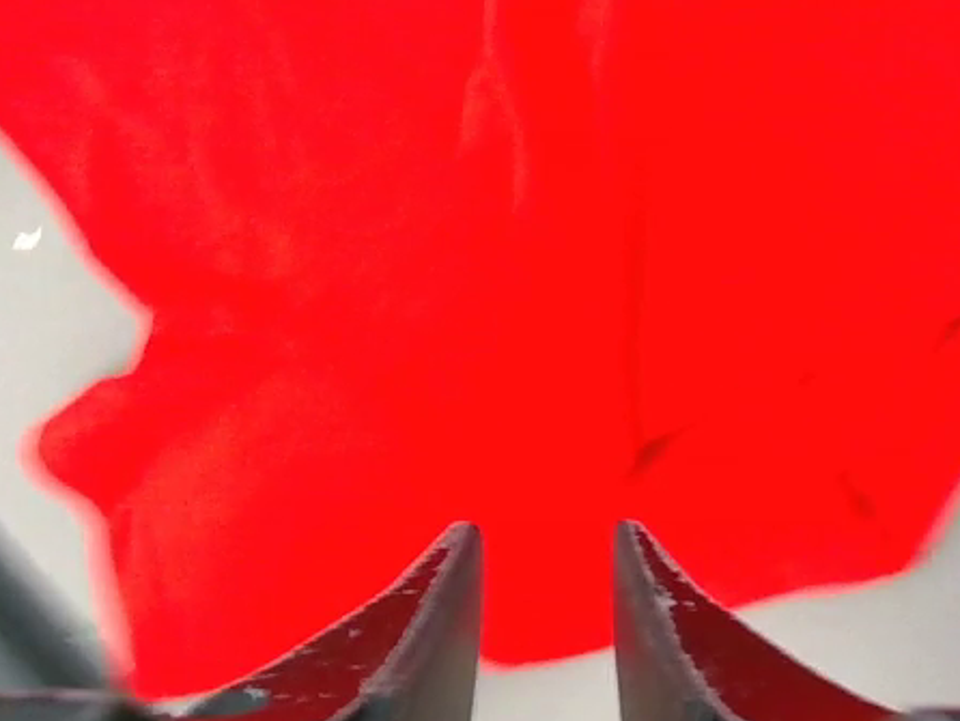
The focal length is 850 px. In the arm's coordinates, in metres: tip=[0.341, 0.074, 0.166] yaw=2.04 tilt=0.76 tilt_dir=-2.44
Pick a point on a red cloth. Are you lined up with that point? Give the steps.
Red cloth: at (539, 227)
Spot straight below the gripper: (642, 429)
Gap right in the image ≈ -0.037 m
Gap up in the image ≈ 0.070 m
Image right, in the arm's axes = (cos(yaw), sin(yaw)) = (cos(2.04), sin(2.04)) = (-0.452, 0.892)
Image up, in the arm's axes = (-sin(yaw), cos(yaw)) = (-0.892, -0.452)
Move = gap right × image right + gap up × image up = -0.037 × (-0.452, 0.892) + 0.070 × (-0.892, -0.452) = (-0.046, -0.065) m
New position = tip + move = (0.341, 0.074) + (-0.046, -0.065) = (0.295, 0.009) m
Distance to move = √((-0.046)² + (-0.065)²) = 0.080 m
Lined up (within 0.02 m)? 0.080 ≥ 0.02, so no
